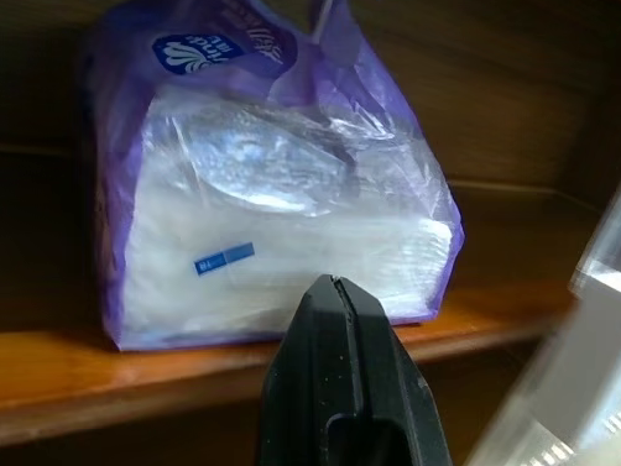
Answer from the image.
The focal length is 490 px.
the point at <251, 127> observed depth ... 0.108m
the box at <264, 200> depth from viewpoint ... 0.109m
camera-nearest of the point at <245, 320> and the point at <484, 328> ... the point at <245, 320>
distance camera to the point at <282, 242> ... 0.114m
